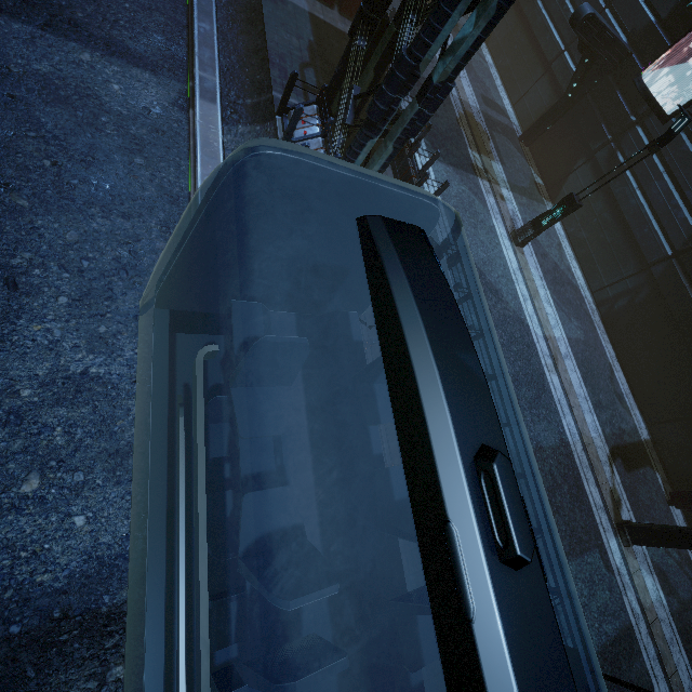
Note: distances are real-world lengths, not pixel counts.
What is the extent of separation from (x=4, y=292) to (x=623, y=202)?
2065 cm

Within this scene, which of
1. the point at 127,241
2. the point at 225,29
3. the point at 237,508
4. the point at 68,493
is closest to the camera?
the point at 237,508

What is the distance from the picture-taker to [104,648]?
17.2 feet

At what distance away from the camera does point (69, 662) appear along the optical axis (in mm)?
5023

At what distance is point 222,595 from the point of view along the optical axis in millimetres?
3605

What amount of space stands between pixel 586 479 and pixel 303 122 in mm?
13503

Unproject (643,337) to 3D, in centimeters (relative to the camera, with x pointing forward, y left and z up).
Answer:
(1427, -1229, 33)

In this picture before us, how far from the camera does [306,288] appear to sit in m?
4.23

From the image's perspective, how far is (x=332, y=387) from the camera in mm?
3795

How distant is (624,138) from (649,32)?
4079 mm

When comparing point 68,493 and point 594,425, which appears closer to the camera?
point 68,493

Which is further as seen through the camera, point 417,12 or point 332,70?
point 332,70

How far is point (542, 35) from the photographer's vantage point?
1819 cm

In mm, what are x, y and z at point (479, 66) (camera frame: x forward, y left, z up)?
(19422, -7496, 15689)

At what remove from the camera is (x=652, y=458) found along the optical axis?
43.9 feet

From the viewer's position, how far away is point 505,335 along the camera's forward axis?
11422 millimetres

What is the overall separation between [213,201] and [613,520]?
550 inches

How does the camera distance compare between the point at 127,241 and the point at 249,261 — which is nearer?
the point at 249,261

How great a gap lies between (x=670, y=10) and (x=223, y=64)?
58.2ft

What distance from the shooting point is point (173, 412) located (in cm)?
452

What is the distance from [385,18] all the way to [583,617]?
16.6 m

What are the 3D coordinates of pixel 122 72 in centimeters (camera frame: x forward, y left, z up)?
(899, 580, 710)

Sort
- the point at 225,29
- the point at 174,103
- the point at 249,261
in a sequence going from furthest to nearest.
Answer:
the point at 225,29
the point at 174,103
the point at 249,261
